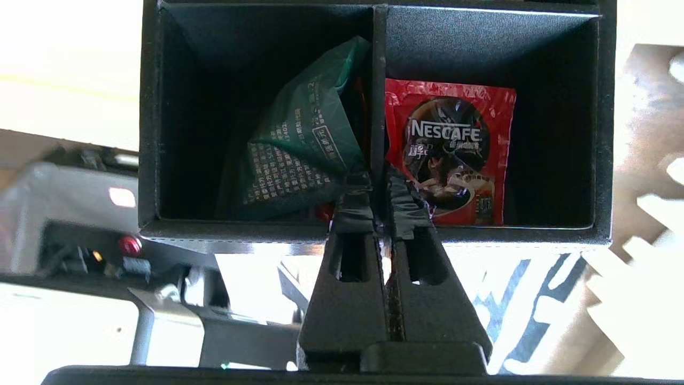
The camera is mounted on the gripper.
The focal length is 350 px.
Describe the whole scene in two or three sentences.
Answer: A black box with two compartments is seen from above, with a dark green packet in the left one and a red Nescafe packet in the right one. A black two-fingered gripper reaches up from the bottom of the view to the divider between them. The surroundings are partly overexposed, with blurry equipment at the lower left.
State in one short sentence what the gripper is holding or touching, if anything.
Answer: The gripper's fingertips are at the box's central divider, and it isn't clearly holding anything.
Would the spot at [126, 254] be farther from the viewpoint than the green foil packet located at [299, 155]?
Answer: yes
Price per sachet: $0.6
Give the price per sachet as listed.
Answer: $0.6 per sachet
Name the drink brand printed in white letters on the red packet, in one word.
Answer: Nescafe
